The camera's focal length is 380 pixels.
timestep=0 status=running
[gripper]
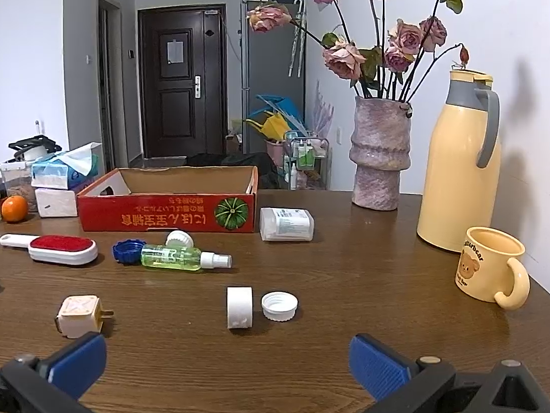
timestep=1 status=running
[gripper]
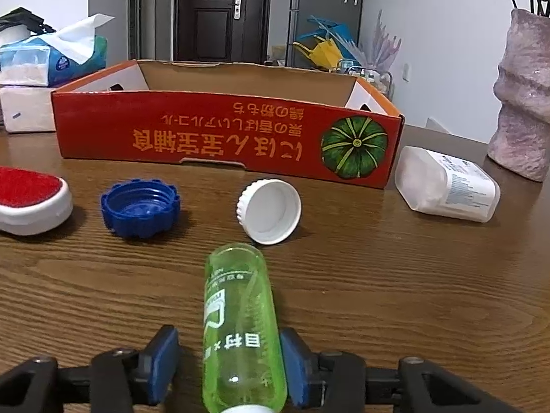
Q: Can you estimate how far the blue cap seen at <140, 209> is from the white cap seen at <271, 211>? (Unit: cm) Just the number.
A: 8.5
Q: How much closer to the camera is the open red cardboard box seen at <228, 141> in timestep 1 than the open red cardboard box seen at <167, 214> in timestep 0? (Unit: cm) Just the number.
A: 32.8
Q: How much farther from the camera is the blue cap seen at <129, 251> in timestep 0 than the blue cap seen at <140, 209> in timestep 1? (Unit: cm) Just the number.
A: 30.7
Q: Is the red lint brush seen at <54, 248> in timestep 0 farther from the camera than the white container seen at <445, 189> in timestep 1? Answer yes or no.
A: Yes.
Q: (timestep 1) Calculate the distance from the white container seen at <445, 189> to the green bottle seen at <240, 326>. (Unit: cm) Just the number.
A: 22.8
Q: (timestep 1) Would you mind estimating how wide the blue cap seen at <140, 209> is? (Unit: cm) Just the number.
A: 5.1
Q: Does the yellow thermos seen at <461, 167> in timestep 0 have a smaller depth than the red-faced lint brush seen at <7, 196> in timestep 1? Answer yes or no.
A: No.
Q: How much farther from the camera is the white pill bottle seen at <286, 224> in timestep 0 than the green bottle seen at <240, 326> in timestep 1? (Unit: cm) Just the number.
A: 46.6
